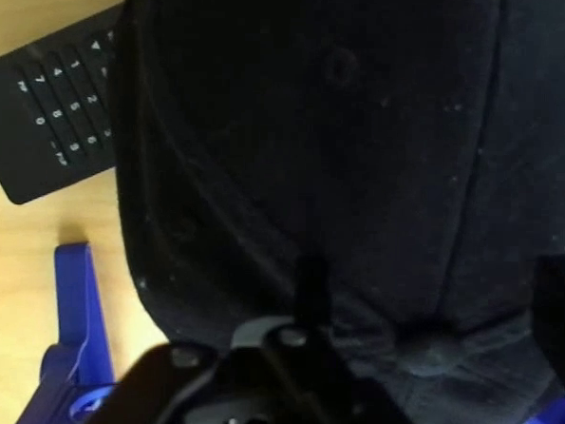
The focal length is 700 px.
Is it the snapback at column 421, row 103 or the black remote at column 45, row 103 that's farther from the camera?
black remote
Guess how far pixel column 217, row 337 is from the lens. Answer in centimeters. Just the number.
18.5
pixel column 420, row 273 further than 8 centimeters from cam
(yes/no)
yes
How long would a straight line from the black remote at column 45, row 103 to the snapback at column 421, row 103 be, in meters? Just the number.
0.171
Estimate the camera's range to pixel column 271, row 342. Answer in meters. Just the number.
0.123
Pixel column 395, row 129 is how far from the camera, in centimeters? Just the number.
15.7
